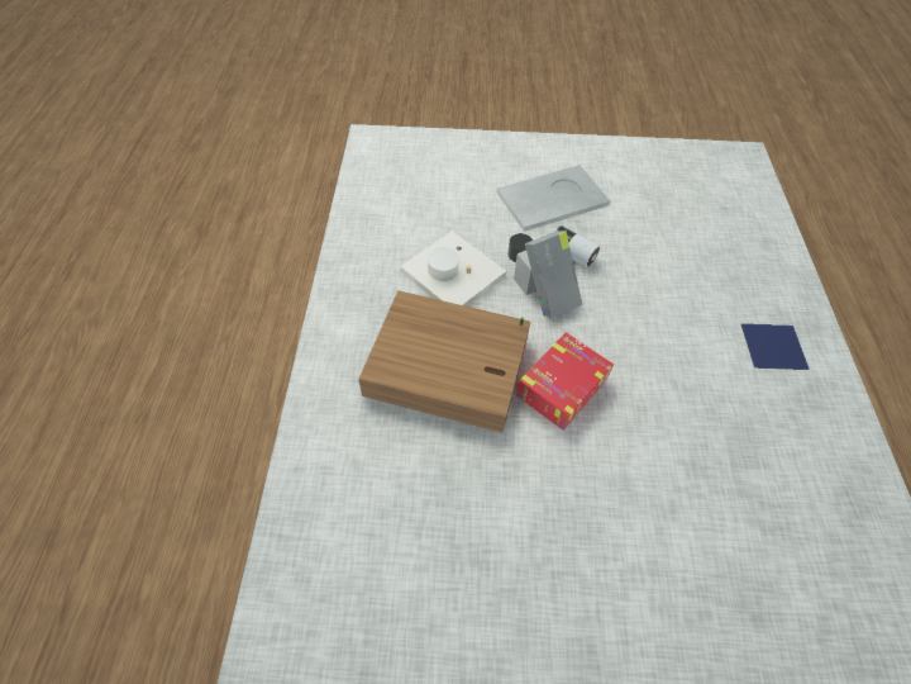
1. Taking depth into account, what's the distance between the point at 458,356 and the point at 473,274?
15.3cm.
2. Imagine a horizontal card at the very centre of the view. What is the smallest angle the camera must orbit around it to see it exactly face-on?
35 degrees.
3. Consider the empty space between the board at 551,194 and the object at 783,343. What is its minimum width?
26.1cm.
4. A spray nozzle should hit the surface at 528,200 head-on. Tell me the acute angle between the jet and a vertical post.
0 degrees.
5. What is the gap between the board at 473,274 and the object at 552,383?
12.8cm.
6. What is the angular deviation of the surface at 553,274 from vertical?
39 degrees.
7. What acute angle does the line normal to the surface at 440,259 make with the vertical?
0 degrees.
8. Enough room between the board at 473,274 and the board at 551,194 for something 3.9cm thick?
Yes.
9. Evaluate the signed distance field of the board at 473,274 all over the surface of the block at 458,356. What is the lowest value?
0.9cm.
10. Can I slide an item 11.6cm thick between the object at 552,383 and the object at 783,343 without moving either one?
Yes.
